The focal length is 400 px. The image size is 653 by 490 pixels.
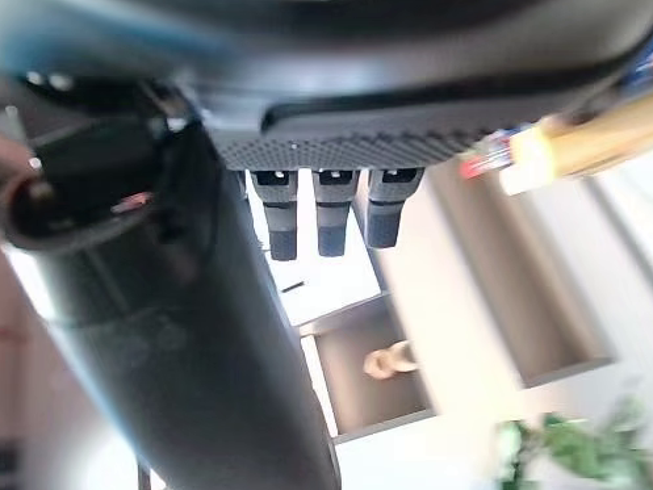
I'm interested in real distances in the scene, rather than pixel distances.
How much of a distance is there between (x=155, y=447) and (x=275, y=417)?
0.023m

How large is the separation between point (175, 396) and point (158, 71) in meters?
0.049

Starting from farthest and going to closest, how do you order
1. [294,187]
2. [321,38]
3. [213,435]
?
[294,187] → [213,435] → [321,38]

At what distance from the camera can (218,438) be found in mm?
71

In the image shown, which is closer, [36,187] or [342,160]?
[36,187]

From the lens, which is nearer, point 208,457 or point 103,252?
point 103,252

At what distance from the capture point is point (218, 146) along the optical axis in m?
0.071

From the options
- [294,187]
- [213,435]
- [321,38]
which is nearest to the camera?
[321,38]

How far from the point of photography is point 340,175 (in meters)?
0.158

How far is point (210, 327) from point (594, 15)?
6.3 centimetres

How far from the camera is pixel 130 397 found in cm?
6.1

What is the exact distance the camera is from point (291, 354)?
0.079 meters

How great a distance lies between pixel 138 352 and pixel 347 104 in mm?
47

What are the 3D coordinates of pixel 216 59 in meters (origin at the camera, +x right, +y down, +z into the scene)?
(-0.013, -0.021, 0.047)

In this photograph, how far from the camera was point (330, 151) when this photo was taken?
79 mm

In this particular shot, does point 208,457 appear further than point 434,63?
Yes

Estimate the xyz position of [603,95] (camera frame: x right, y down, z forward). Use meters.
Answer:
(0.235, -0.126, 0.366)

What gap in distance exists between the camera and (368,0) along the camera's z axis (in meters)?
0.044

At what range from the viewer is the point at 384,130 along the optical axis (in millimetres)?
64

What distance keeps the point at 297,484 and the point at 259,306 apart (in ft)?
0.154

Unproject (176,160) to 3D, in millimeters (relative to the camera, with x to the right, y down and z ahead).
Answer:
(-21, -12, 54)

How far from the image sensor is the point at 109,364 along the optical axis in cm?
5.8

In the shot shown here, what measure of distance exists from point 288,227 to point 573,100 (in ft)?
0.422
